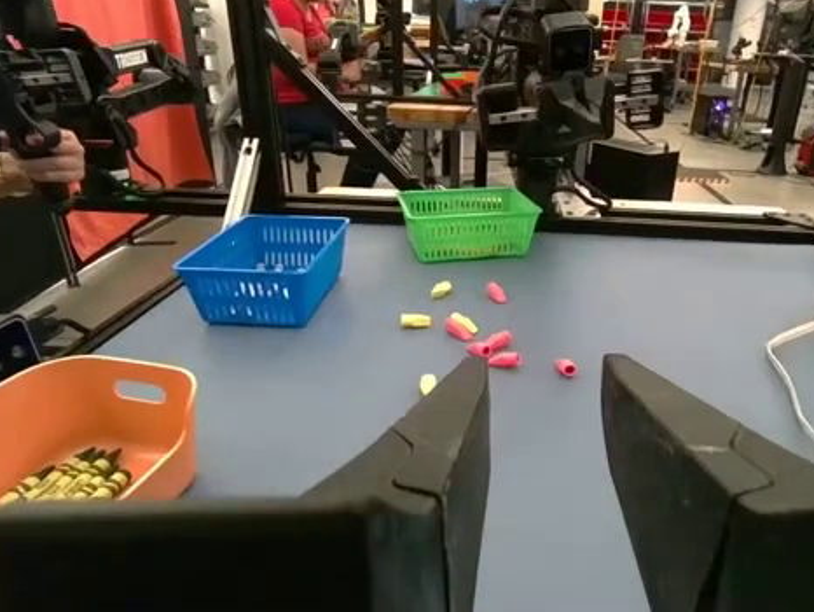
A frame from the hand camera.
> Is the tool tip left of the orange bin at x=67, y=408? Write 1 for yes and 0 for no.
0
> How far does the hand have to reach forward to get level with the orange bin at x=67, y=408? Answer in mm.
Approximately 182 mm.
